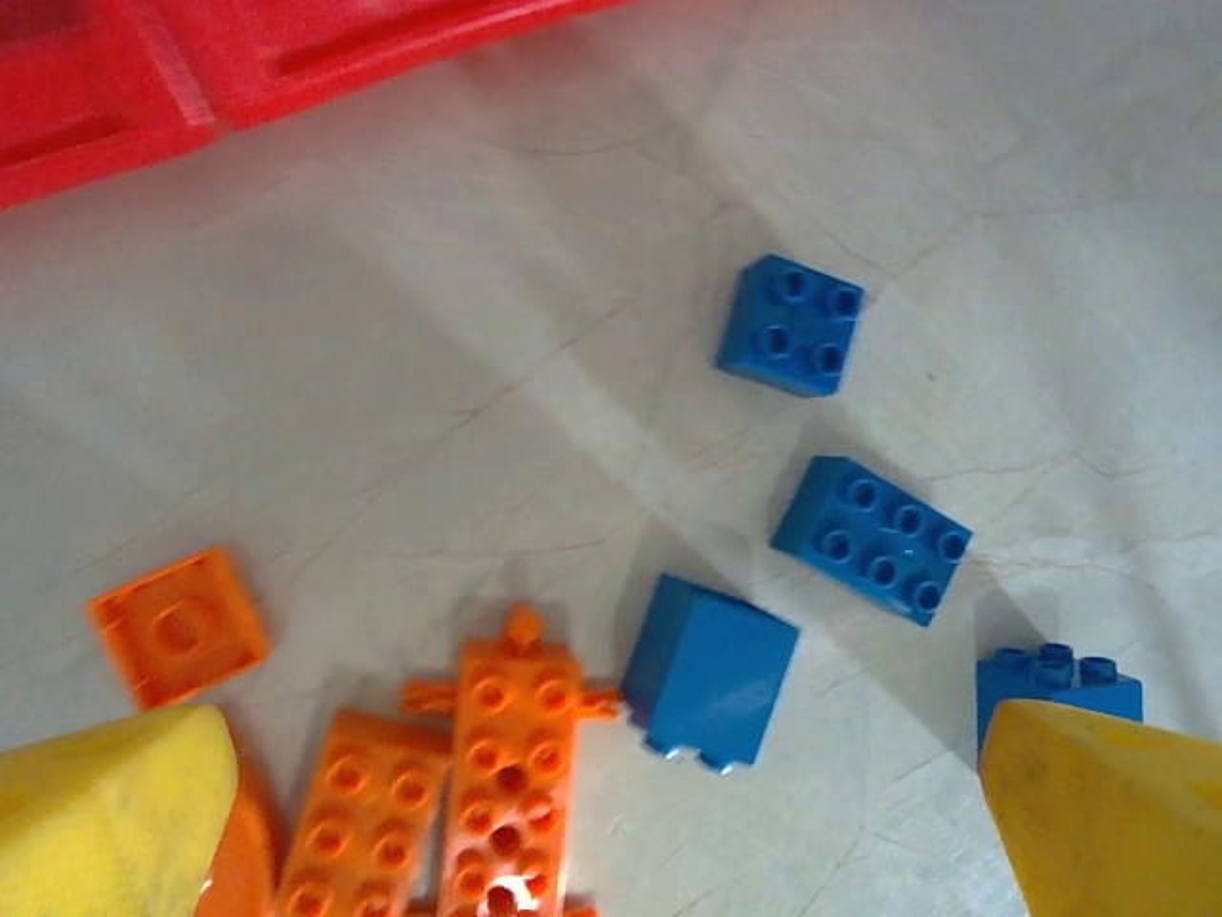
[request] Suppose this photo were printed on window glass so it reads correctly from indoors. Seen from indoors, is the settled blue brick seen at 791,325 to the left or right of the orange square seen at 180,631?
[reply] right
[request] If y increases upward from the bottom of the image, is the y of the orange square minus the y of the settled blue brick seen at 791,325 positive or negative?
[reply] negative
[request] To bring the orange square horizontally closer to the settled blue brick seen at 791,325, is moving it rightward in the image the wrong way?
[reply] no
